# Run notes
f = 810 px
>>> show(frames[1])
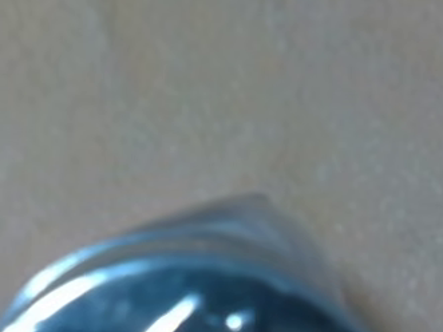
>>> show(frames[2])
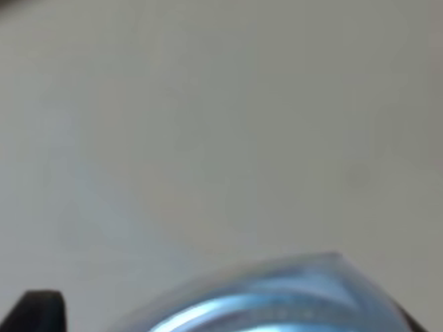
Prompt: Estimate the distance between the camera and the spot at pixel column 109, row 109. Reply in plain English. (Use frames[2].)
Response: Maybe 28.9 centimeters.

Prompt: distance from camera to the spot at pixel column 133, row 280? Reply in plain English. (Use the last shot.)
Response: 28.6 centimeters or so.

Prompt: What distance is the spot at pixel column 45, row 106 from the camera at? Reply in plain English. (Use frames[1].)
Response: Depth: 13.8 centimeters.

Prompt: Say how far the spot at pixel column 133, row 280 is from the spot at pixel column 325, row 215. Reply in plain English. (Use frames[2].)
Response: Estimated: 7.3 centimeters.

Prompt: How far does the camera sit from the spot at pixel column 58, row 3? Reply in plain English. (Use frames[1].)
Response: Roughly 14.0 centimeters.

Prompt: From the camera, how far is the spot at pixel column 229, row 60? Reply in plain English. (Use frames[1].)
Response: It's about 14.2 centimeters away.

